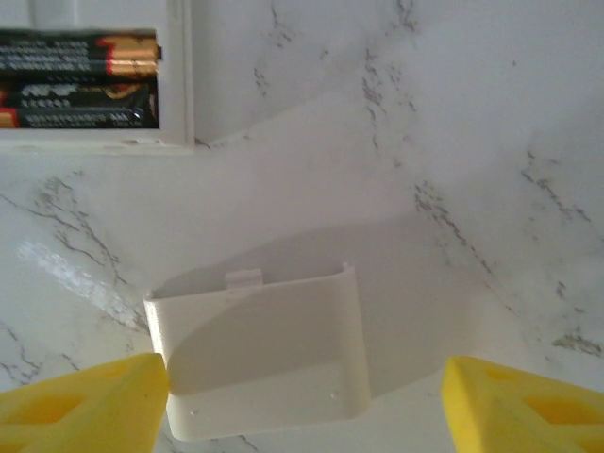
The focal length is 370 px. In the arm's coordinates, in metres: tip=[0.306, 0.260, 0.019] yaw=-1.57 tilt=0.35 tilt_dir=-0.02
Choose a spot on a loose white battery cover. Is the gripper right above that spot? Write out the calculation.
Loose white battery cover: pixel (260, 354)
Where the gripper would land: (304, 370)
Gap right in the image ≈ -0.011 m
Gap up in the image ≈ 0.004 m
Image right, in the arm's axes = (cos(yaw), sin(yaw)) = (cos(-1.57), sin(-1.57)) = (0.001, -1.000)
Image up, in the arm's axes = (-sin(yaw), cos(yaw)) = (1.000, 0.001)
Move = gap right × image right + gap up × image up = -0.011 × (0.001, -1.000) + 0.004 × (1.000, 0.001) = (0.004, 0.011) m
Goal = tip + move = (0.306, 0.260) + (0.004, 0.011) = (0.310, 0.271) m
Distance to move = √(0.004² + 0.011²) = 0.012 m
Lined up (within 0.02 m)? 0.012 < 0.02, so yes
